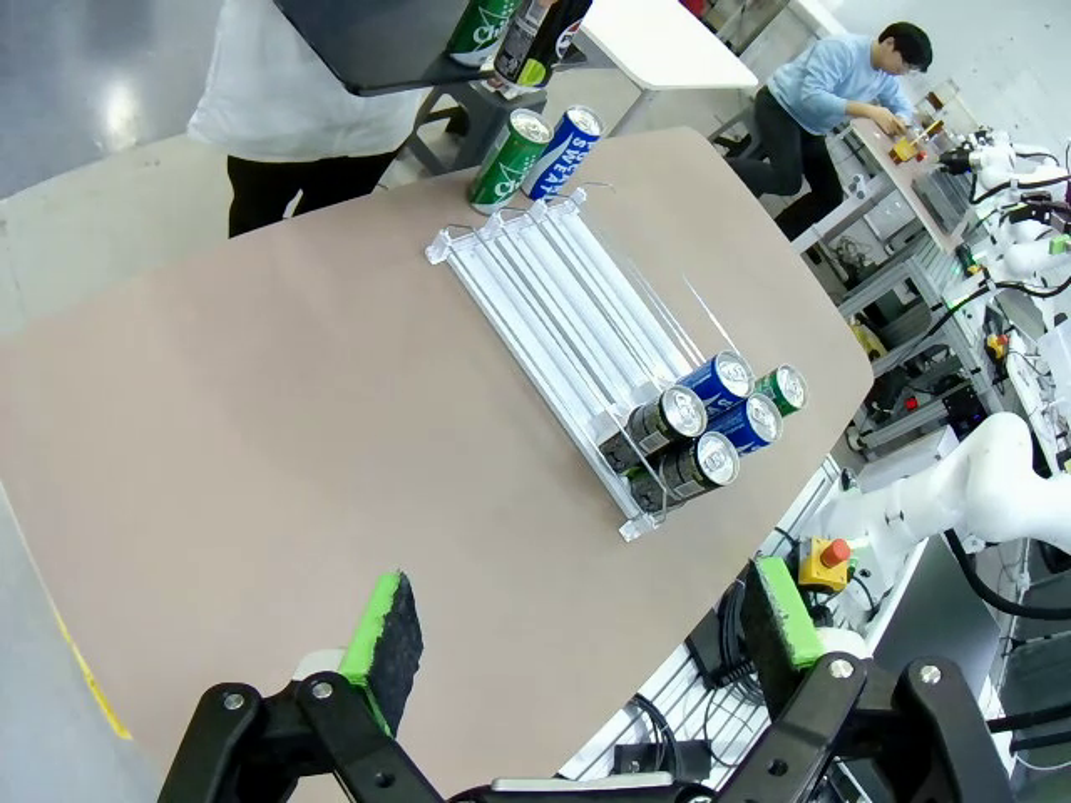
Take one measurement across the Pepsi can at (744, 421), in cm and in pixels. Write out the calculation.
Physical size ~ 4.8 cm
Opposite edges: (735, 407), (761, 448)
Size in the image = sqrt((761 - 735)**2 + (448 - 407)**2) = 49 px
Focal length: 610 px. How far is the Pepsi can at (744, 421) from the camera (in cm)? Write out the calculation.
Depth = focal length * physical size / size in the image = 610 * 4.8 / 49 = 59.8 cm
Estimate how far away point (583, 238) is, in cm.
75.4
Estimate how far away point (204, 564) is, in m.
0.426
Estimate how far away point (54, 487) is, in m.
0.383
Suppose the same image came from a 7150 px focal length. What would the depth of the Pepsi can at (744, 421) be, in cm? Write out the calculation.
Depth = focal length * physical size / size in the image = 7150 * 4.8 / 49 = 700.4 cm
